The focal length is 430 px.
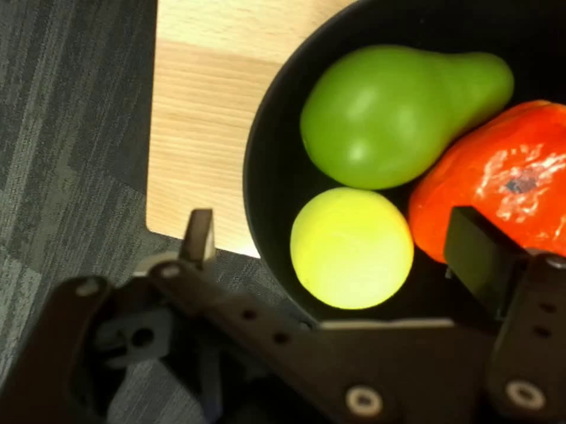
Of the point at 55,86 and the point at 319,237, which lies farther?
the point at 55,86

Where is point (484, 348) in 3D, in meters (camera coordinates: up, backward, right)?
(-0.027, -0.088, 0.040)

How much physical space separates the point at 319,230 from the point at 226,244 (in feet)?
0.352

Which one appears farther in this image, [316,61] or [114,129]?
[114,129]

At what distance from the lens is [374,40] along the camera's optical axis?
0.191 metres

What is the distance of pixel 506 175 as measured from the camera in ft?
0.581

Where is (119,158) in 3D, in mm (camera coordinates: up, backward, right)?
(141, -1130, -434)

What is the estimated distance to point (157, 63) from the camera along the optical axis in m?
0.256

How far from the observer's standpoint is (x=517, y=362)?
2.97 inches

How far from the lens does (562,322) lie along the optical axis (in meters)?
0.087

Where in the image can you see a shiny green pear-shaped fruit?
(388, 115)

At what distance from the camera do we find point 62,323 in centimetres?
8.9

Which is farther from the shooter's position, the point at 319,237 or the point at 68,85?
the point at 68,85

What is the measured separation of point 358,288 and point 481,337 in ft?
0.331

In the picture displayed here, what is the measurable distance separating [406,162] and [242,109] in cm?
11.3

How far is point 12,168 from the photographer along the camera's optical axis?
120.9cm

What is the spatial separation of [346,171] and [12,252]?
1426 millimetres

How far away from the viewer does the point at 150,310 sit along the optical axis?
0.330ft
